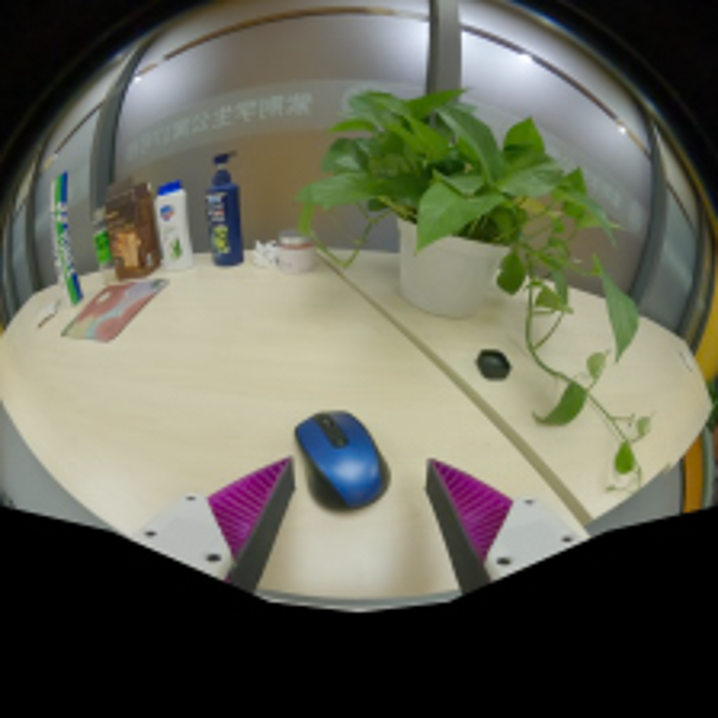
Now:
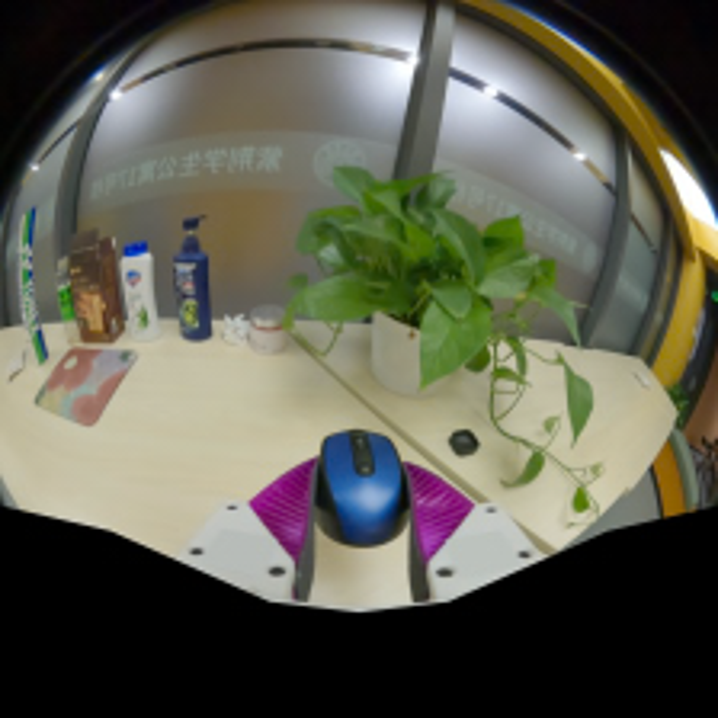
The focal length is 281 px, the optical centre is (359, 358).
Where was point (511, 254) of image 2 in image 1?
[532, 158]
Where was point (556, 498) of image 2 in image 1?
[597, 453]
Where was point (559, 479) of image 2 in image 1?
[601, 428]
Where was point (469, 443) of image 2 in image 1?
[500, 366]
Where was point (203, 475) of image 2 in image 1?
[201, 373]
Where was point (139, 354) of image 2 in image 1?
[170, 280]
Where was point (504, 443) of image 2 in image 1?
[541, 376]
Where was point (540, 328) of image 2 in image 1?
[589, 282]
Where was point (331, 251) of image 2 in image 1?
[347, 160]
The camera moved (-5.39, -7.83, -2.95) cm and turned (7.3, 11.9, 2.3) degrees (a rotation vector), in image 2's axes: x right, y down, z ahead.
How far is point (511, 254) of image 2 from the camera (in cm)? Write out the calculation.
Same point in image 1: (532, 158)
Lens distortion: too large to triangulate
Depth by eye ≈ 31.3 cm
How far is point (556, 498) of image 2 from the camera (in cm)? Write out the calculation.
Same point in image 1: (597, 453)
Lens distortion: too large to triangulate
Depth by eye ≈ 30.4 cm
